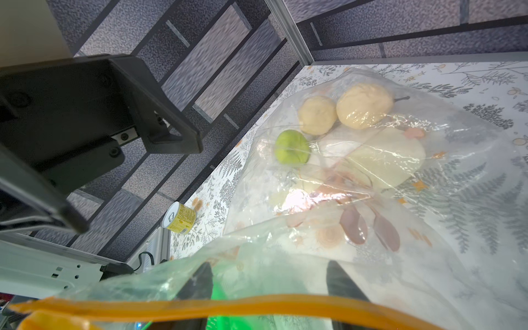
The TCP must translate sideways to align with the green pear @ <292, 149>, by 4.7 centimeters to the right.
Ignoring sideways offset, the green pear @ <292, 149> is ahead of the fingertips along the gripper's pointing direction by 26.4 centimeters.
